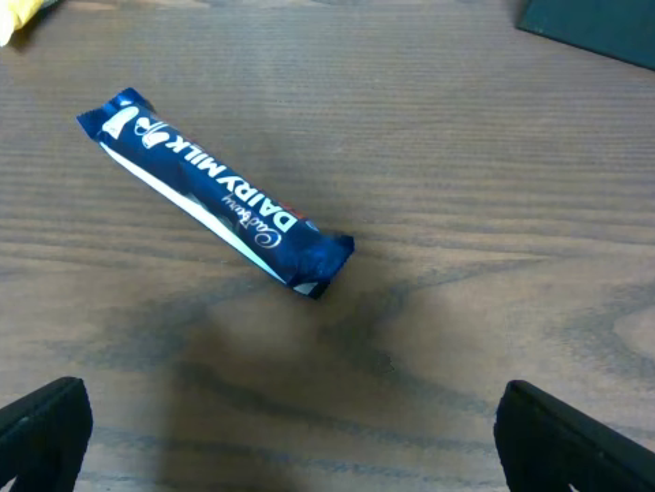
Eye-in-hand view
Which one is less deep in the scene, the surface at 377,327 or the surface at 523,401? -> The surface at 523,401.
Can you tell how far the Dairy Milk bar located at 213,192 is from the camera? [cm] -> 19.7 cm.
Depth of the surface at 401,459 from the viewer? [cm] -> 18.1 cm.
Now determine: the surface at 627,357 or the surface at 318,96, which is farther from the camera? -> The surface at 318,96.
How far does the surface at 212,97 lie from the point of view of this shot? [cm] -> 24.7 cm.
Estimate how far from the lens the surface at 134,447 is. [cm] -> 17.3 cm.
